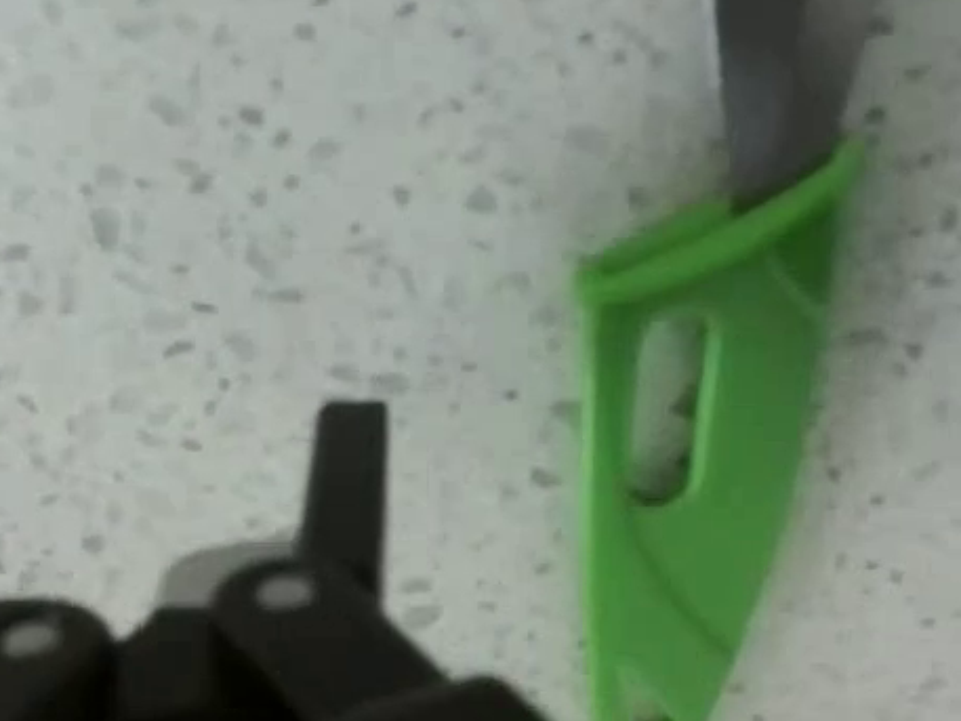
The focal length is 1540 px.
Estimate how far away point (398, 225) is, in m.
0.165
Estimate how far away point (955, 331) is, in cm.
17.5
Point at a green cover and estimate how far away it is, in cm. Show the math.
Position in the image: (730, 408)
Edge pixels: (584, 453), (794, 487)
Apparent size = √((794 − 584)² + (487 − 453)²) = 213 px
Actual size ≈ 2.6 cm
Depth = focal length × actual size / apparent size = 1540 × 2.6 / 213 = 18.8 cm
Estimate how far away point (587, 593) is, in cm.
18.6
